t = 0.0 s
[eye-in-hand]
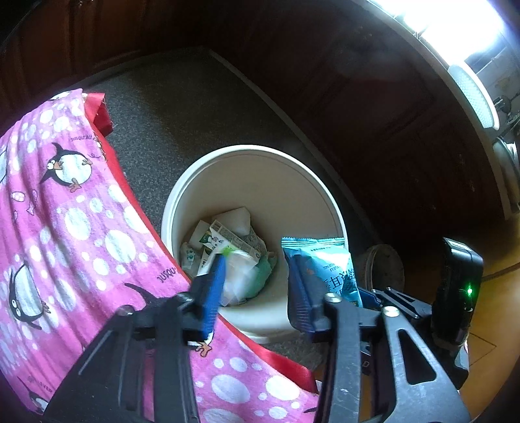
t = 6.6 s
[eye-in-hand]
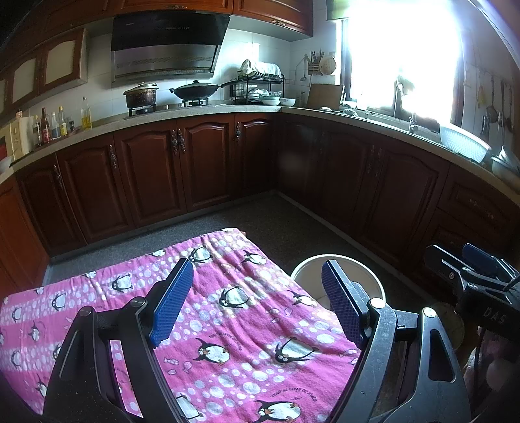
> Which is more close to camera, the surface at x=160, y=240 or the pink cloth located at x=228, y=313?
The pink cloth located at x=228, y=313 is nearer.
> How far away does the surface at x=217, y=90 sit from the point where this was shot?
That's 1.62 meters.
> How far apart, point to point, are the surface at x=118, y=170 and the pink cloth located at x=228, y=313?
About 1.12 meters apart.
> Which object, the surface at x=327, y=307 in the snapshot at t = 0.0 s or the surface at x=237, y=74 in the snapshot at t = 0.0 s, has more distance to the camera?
Farther: the surface at x=237, y=74 in the snapshot at t = 0.0 s
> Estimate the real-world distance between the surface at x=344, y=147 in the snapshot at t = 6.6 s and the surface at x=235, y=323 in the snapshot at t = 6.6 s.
Estimated: 1.15 meters.
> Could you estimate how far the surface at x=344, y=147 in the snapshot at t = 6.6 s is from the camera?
1.10 meters from the camera.
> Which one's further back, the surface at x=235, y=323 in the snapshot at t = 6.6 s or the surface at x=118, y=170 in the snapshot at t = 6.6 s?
The surface at x=118, y=170 in the snapshot at t = 6.6 s.
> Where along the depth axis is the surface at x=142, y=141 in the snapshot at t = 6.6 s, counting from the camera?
Looks like 1.00 meters.
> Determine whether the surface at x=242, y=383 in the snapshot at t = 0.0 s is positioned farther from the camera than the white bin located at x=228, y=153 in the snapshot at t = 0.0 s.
No.
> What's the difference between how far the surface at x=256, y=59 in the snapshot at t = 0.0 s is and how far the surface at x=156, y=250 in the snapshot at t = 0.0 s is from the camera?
Close to 0.75 meters.
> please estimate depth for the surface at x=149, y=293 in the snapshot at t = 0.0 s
Somewhere near 0.10 meters.
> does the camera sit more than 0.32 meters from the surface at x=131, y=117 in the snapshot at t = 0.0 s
Yes.
